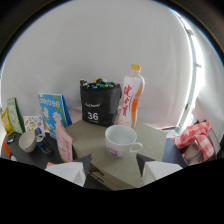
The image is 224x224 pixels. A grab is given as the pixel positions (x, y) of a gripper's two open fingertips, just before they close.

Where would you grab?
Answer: [[59, 134], [67, 130]]

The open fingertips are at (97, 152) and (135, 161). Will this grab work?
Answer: No

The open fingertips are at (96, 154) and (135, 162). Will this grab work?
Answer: No

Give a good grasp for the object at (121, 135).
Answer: [[103, 138], [136, 144]]

